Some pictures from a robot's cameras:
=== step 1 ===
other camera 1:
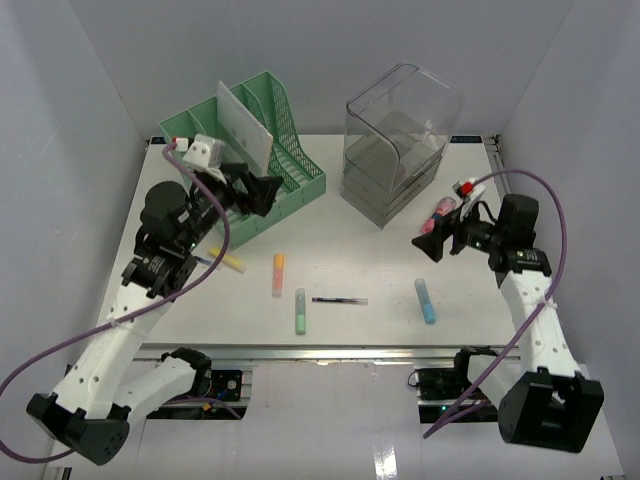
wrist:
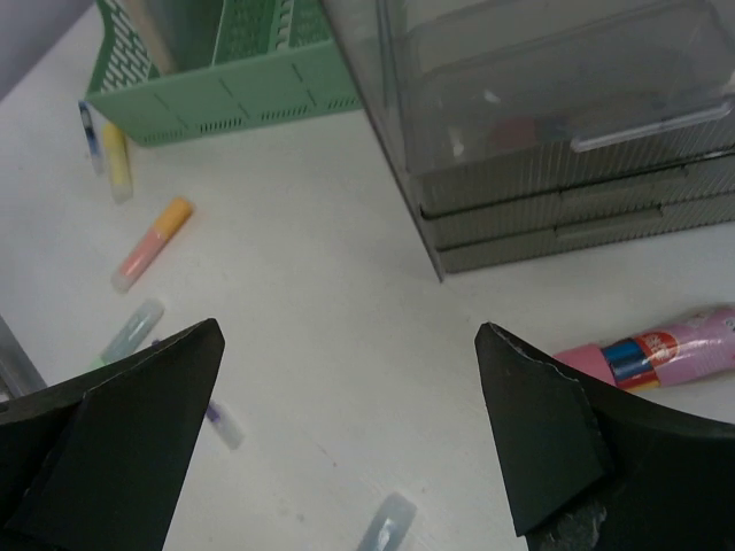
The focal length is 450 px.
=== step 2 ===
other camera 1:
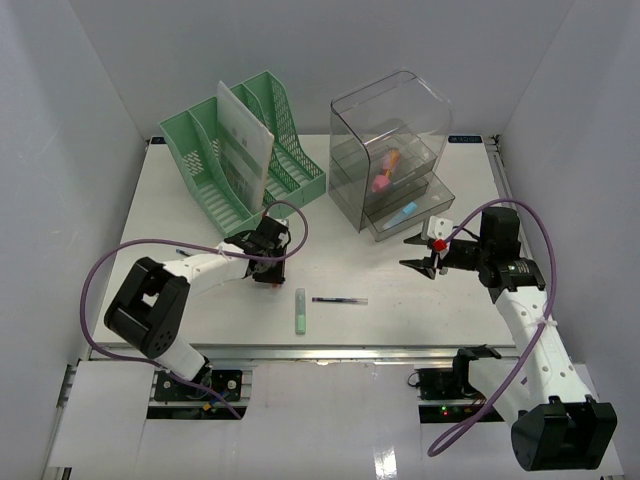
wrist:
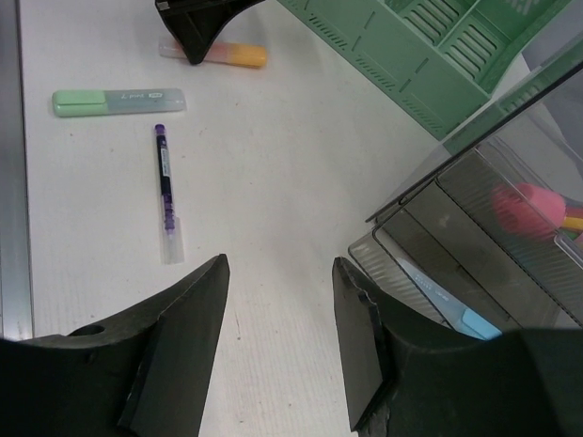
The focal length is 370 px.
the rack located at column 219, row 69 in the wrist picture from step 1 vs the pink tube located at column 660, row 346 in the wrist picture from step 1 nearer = The pink tube.
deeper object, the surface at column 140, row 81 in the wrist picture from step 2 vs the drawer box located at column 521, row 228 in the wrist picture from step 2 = The surface at column 140, row 81 in the wrist picture from step 2.
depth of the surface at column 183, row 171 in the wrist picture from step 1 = 50.6cm.
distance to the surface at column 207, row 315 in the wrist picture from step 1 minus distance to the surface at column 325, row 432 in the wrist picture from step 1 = 6.9cm.
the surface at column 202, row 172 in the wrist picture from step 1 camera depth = 49.8cm.
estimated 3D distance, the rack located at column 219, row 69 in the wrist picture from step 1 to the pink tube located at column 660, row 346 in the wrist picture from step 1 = 44.1cm.
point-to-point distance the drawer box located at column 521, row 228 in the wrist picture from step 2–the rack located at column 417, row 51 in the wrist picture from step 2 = 24.1cm.
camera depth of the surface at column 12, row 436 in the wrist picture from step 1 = 6.2cm.
